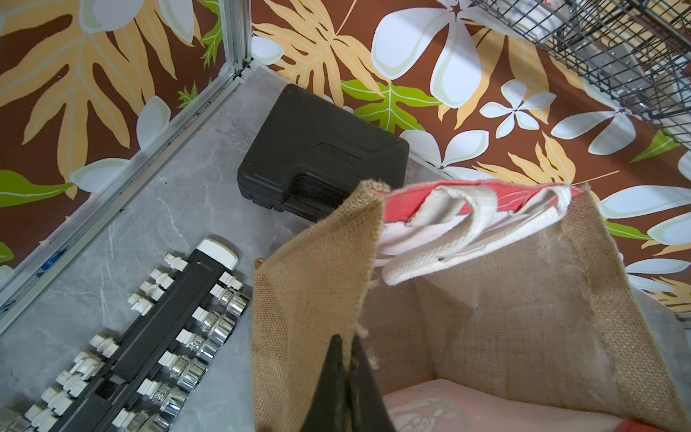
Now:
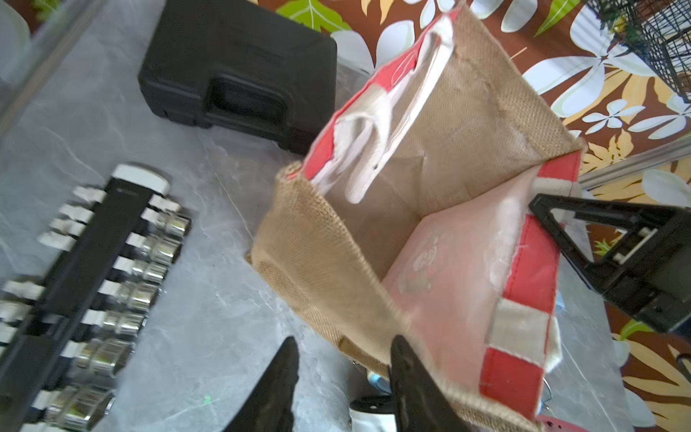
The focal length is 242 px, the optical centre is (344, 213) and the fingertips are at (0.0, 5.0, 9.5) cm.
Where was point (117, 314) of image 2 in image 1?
[167, 388]
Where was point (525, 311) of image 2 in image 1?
out of view
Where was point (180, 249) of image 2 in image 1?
[234, 329]
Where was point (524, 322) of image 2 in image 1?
out of view
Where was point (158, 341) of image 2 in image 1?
[192, 423]
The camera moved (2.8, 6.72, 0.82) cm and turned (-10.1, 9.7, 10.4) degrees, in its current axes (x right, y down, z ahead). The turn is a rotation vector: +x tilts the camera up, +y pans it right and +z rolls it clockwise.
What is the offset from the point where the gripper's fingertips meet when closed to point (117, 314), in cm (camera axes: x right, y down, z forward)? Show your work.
In image 1: (167, 388)
Lens distortion: small
With the camera's turn undone = (167, 388) rotated by (10.1, -9.7, -10.4) degrees = (156, 379)
Disparity in y = 379 − 314 = 65 px
Pixels from centre = 379 − 213 = 166 px
Depth = (focal length × move down − pixels from centre × move ahead) / disparity = (242 × 6.72 − 166 × 0.82) / 65 = (1626.24 − 136.12) / 65 = 1490.12 / 65 = 22.9 cm
Right of the camera ≈ -21.5 cm
Down from the camera ≈ 8.9 cm
Offset = (right, down, depth) − fingertips = (-21.5, 8.9, 22.9) − (0.0, 5.0, 9.5) = (-21.5, 3.9, 13.4) cm
If I closed now, would that point be between the fingertips? no
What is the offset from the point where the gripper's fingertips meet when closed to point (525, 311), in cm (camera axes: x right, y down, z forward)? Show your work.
In image 1: out of view, so can't triangulate
Depth by eye ≈ 17.1 cm
Right of the camera ≈ 12.9 cm
Down from the camera ≈ 6.5 cm
Offset = (right, down, depth) − fingertips = (12.9, 6.5, 17.1) − (0.0, 5.0, 9.5) = (12.9, 1.5, 7.6) cm
If I closed now, would that point be between the fingertips? no
